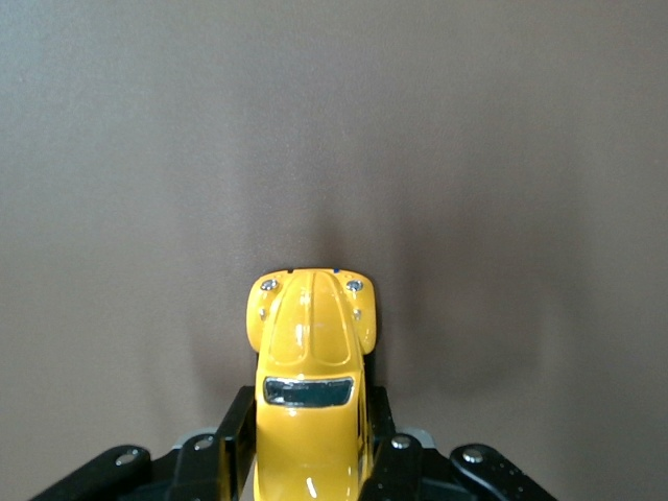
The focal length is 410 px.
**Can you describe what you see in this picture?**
A yellow toy beetle car sits between black gripper fingers in front of a plain grey surface with soft shadows.

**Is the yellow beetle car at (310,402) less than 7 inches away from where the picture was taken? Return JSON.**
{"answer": true}

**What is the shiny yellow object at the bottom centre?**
It is a toy car with a rounded, beetle-like shape.

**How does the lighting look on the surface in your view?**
Soft and fairly dim, with blurry shadows

